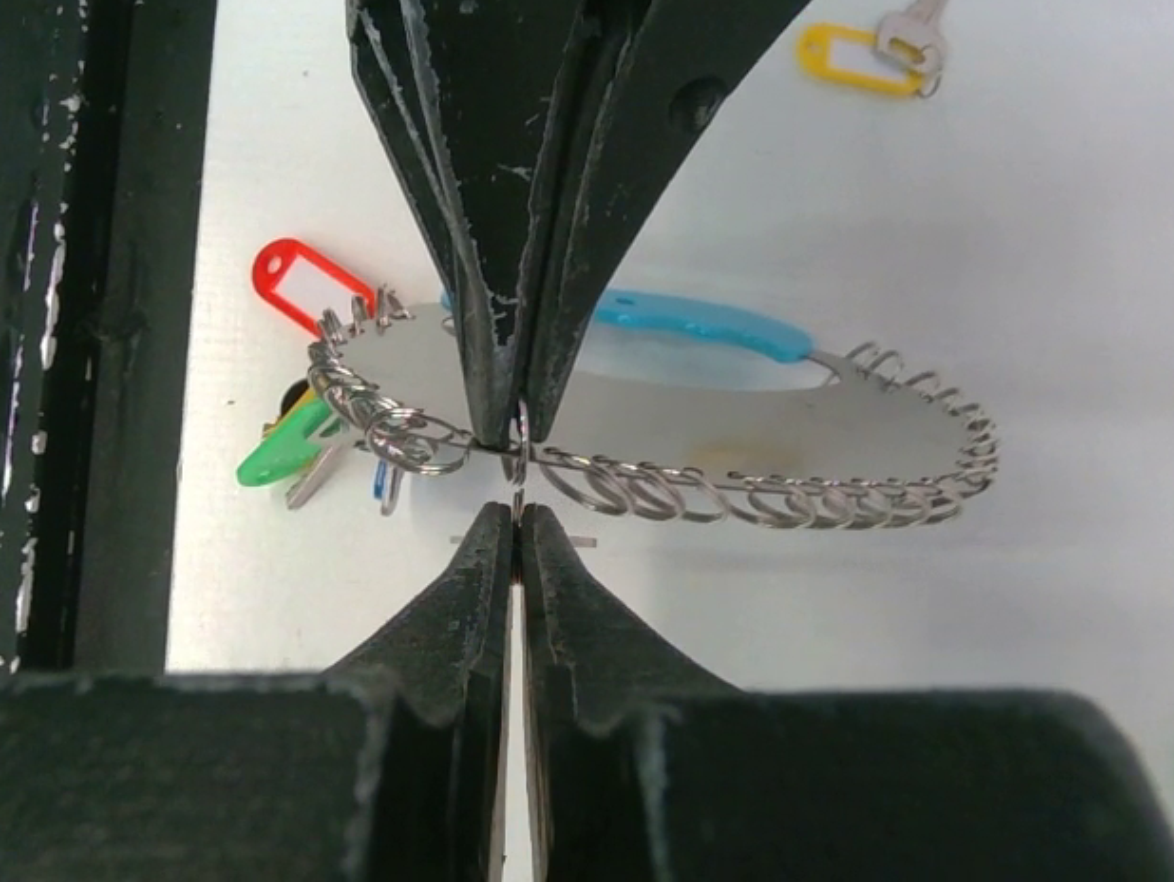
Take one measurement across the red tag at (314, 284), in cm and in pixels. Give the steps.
Real span: about 2.2 cm
Endpoints: (292, 318), (330, 261)
Apparent span = sqrt((330 - 292)^2 + (318 - 261)^2) = 69 px
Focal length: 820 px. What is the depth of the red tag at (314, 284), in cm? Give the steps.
Depth = focal length * real span / apparent span = 820 * 2.2 / 69 = 26.1 cm
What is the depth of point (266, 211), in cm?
26.7
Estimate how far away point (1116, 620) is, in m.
0.272
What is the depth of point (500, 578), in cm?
10.8
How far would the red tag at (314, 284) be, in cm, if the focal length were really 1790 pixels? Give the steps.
Depth = focal length * real span / apparent span = 1790 * 2.2 / 69 = 57.1 cm
